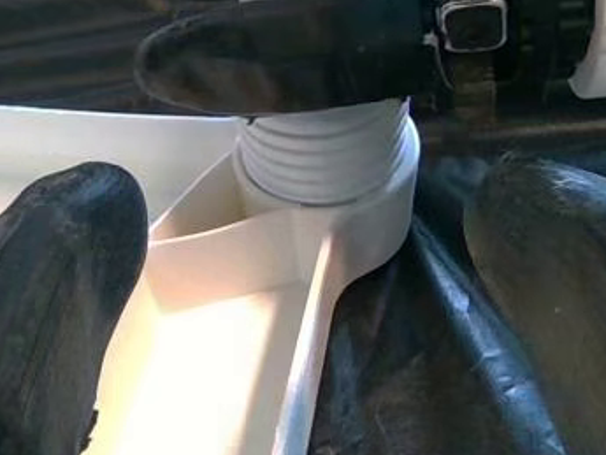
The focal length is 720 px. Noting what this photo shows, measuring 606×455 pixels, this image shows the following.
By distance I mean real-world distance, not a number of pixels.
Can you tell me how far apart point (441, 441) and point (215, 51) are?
97 millimetres

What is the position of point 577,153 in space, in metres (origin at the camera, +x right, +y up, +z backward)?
(0.083, 0.023, -0.222)

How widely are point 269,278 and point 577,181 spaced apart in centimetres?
11.1

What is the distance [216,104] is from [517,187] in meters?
0.08

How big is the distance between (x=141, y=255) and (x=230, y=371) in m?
0.08

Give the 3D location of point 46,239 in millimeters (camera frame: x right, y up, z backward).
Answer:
(-27, -1, -73)

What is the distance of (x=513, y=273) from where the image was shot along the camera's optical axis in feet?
0.30

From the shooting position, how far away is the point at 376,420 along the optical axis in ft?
0.55

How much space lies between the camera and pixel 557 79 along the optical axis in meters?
0.16

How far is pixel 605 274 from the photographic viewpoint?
0.241ft

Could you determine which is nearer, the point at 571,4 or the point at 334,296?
the point at 571,4

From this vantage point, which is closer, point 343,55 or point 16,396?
point 16,396

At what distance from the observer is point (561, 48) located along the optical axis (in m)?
0.15

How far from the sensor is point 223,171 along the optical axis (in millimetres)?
195

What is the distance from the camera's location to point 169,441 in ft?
0.54

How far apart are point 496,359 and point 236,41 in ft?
0.31

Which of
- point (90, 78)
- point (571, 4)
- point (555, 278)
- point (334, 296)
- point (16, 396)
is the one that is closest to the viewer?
point (16, 396)

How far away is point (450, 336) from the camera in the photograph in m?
0.18

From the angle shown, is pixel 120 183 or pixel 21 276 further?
pixel 120 183

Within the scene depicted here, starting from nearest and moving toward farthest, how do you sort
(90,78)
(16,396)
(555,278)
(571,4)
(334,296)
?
1. (16,396)
2. (555,278)
3. (571,4)
4. (334,296)
5. (90,78)

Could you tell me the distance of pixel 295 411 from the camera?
0.482 ft

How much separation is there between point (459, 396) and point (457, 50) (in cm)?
7.8

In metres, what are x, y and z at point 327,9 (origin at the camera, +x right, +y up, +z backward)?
(0.005, 0.043, -0.139)
